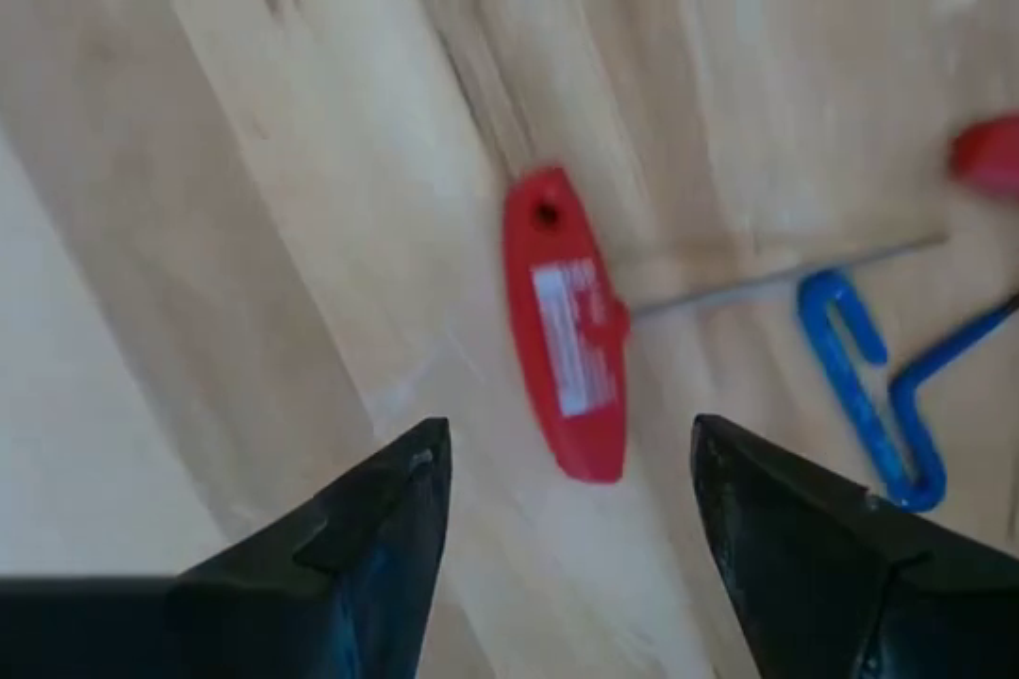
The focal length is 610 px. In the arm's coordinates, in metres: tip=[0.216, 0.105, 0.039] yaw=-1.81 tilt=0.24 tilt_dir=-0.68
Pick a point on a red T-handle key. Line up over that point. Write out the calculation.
Red T-handle key: at (565, 359)
Where the gripper would land: (550, 392)
Error right in the picture: about 0.003 m
Error up in the picture: about 0.008 m
Picture right, in the arm's axes = (cos(yaw), sin(yaw)) = (cos(-1.81), sin(-1.81)) = (-0.237, -0.972)
Picture up, in the arm's axes = (-sin(yaw), cos(yaw)) = (0.972, -0.237)
Move = error right * picture right + error up * picture up = 0.003 * (-0.237, -0.972) + 0.008 * (0.972, -0.237) = (0.007, -0.005) m
Target = tip + move = (0.216, 0.105) + (0.007, -0.005) = (0.223, 0.100) m
Distance to move = sqrt(0.007^2 + (-0.005)^2) = 0.009 m
Already lined up (within 0.02 m)? 0.009 < 0.02, so yes
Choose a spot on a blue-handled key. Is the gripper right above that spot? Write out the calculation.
Blue-handled key: at (874, 378)
Where the gripper would land: (550, 392)
Error right in the picture: about 0.097 m
Error up in the picture: about -0.003 m
Picture right, in the arm's axes = (cos(yaw), sin(yaw)) = (cos(-1.81), sin(-1.81)) = (-0.237, -0.972)
Picture up, in the arm's axes = (-sin(yaw), cos(yaw)) = (0.972, -0.237)
Move = error right * picture right + error up * picture up = 0.097 * (-0.237, -0.972) + (-0.003) * (0.972, -0.237) = (-0.026, -0.094) m
Target = tip + move = (0.216, 0.105) + (-0.026, -0.094) = (0.190, 0.011) m
Distance to move = sqrt((-0.026)^2 + (-0.094)^2) = 0.098 m
Lined up (within 0.02 m)? 0.098 >= 0.02, so no
